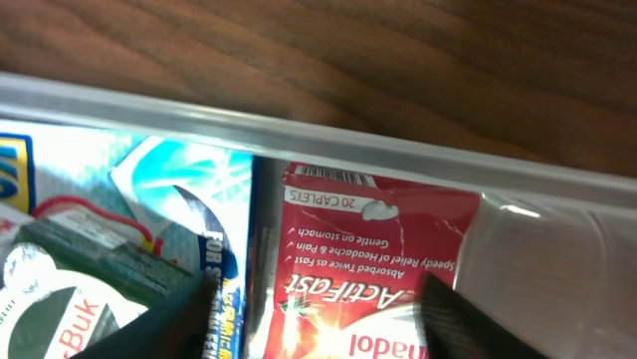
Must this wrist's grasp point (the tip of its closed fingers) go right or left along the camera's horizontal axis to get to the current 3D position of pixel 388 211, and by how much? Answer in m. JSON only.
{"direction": "right", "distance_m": 0.027}

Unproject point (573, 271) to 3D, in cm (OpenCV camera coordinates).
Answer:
(12.3, 4.5, 15.2)

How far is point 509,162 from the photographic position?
0.477ft

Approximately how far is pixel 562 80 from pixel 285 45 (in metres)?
0.12

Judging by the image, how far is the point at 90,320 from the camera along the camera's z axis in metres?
0.10

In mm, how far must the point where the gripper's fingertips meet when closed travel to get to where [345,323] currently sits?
34

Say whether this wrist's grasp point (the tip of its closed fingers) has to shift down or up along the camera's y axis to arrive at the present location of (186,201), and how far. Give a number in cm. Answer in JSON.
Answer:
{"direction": "up", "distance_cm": 2.6}

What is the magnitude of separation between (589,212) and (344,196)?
121 millimetres

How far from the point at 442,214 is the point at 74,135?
13.9cm

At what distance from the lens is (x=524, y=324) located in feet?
0.52

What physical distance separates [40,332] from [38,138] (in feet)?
0.23

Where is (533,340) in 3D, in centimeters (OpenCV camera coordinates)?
(10.8, 8.0, 15.8)

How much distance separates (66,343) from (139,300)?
2.9 centimetres

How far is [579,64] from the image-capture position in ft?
0.46

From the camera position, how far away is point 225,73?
0.14m

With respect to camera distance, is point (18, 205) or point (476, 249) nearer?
point (18, 205)

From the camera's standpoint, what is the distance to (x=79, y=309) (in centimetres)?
10.3

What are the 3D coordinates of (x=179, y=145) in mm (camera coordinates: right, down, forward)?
(-49, -12, 116)

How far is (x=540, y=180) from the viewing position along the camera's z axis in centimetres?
14.7

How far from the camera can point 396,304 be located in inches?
4.68

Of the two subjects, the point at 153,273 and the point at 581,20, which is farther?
the point at 581,20

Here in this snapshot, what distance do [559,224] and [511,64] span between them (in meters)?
0.08

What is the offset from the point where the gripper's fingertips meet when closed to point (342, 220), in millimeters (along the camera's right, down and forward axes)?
(10, -20, 22)

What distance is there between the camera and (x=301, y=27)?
0.14m

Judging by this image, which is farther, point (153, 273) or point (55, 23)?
point (55, 23)
